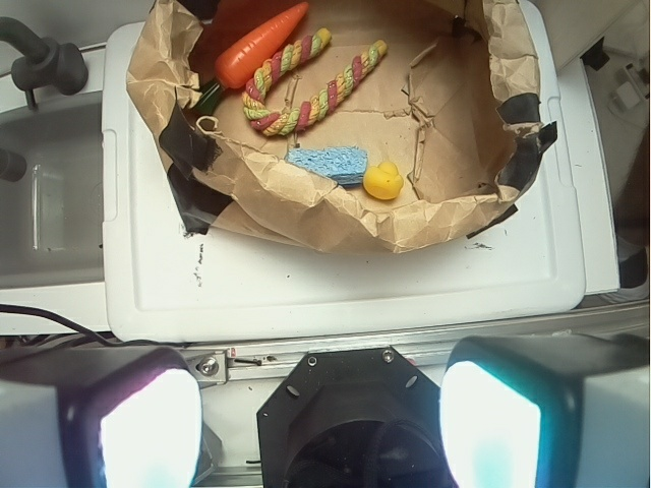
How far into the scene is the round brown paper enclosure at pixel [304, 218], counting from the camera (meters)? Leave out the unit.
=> 0.189
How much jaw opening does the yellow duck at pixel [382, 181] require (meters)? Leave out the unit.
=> 0.033
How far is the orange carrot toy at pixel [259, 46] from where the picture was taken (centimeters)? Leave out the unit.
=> 27.0
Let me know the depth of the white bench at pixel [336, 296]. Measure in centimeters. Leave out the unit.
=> 27.9
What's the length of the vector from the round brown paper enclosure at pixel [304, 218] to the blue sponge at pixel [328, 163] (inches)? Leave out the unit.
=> 3.7
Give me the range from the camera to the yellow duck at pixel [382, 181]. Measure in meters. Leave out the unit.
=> 0.268
